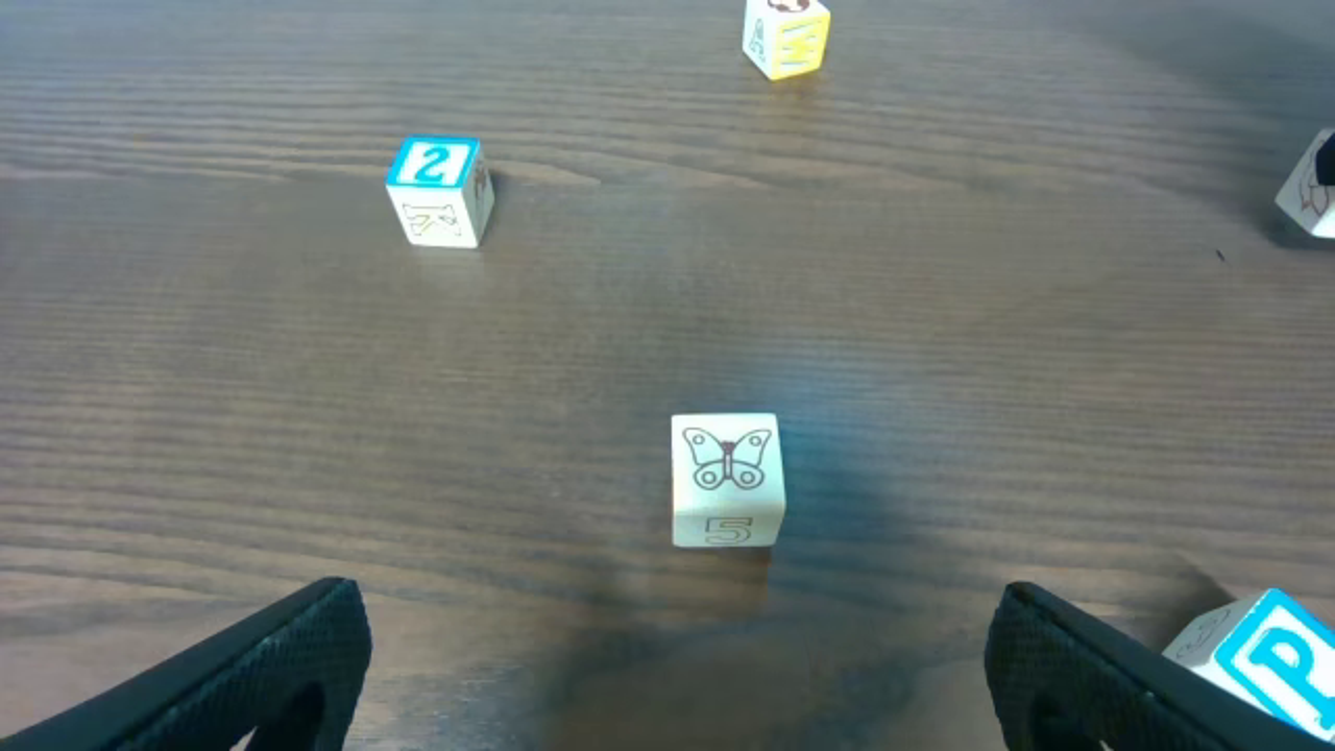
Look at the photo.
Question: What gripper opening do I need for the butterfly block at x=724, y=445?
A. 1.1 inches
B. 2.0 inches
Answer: A

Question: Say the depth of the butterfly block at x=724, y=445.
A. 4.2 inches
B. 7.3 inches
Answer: B

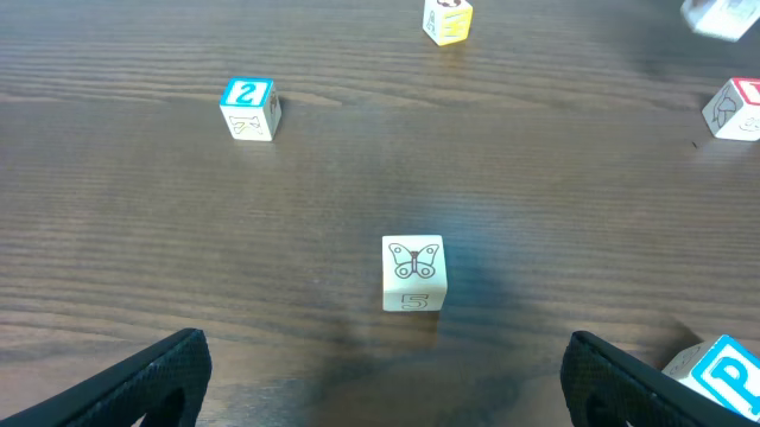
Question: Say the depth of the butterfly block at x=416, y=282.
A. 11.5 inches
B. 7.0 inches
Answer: B

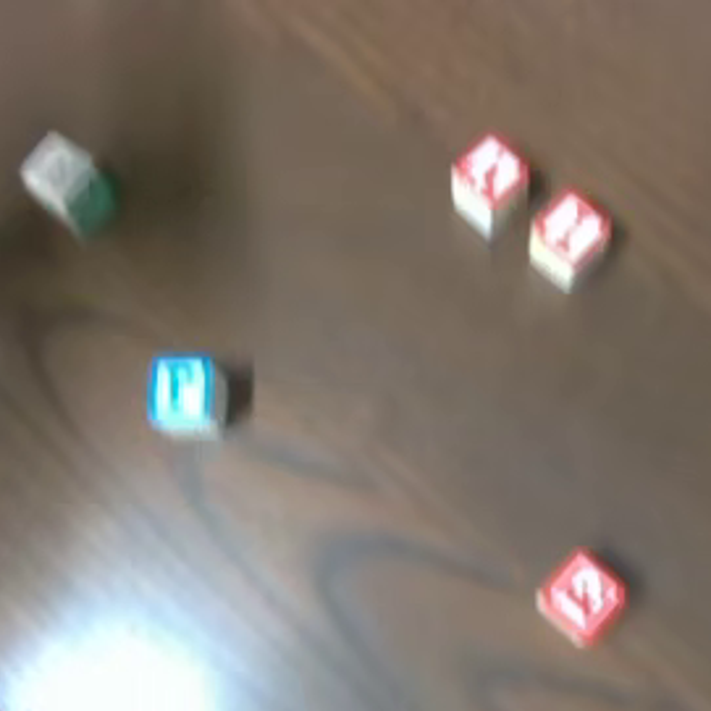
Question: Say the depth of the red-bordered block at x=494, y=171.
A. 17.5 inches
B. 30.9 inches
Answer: A

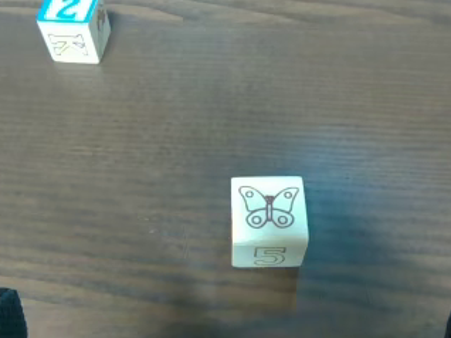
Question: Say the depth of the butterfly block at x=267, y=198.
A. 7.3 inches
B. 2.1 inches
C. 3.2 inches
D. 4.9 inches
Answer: A

